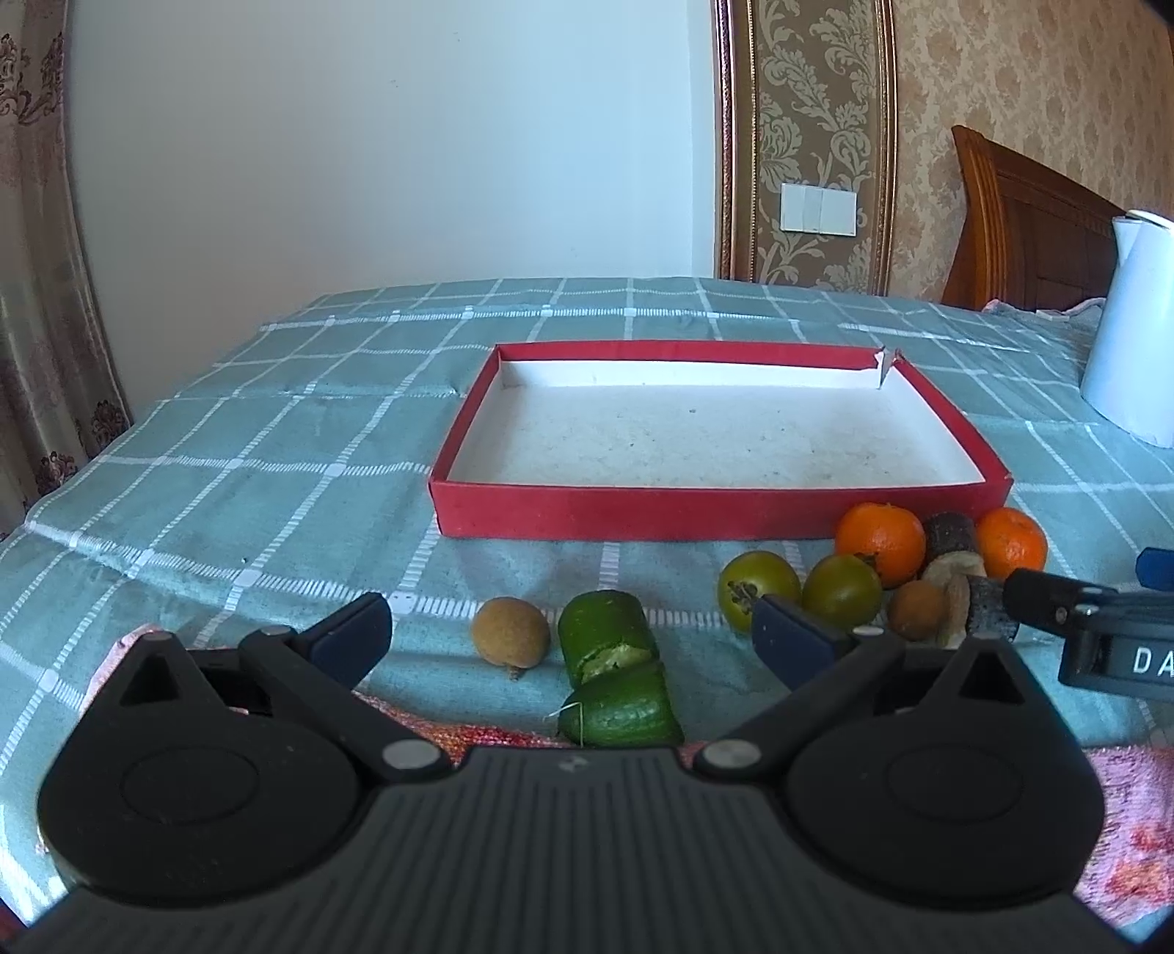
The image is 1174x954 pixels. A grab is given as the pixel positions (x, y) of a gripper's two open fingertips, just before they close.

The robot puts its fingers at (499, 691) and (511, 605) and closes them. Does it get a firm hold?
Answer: Yes

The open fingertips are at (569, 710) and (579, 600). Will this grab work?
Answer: No

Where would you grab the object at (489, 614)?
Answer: [[489, 717], [534, 586]]

